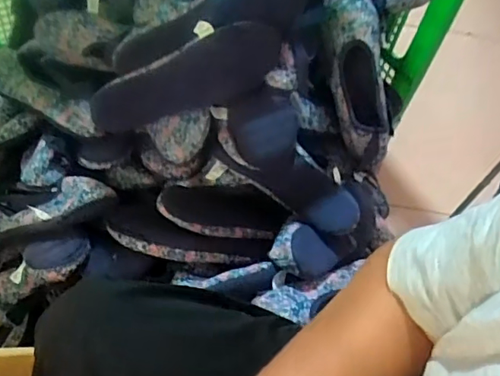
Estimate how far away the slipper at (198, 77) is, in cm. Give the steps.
Edge pixels: (96, 128), (281, 36)
Real size parallel to the image plane ≈ 28.7 cm
Size in the image = sqrt((281 - 96)^2 + (128 - 36)^2) = 207 px
Focal length ≈ 530 px
Distance = focal length * real size / size in the image = 530 * 28.7 / 207 = 73.5 cm
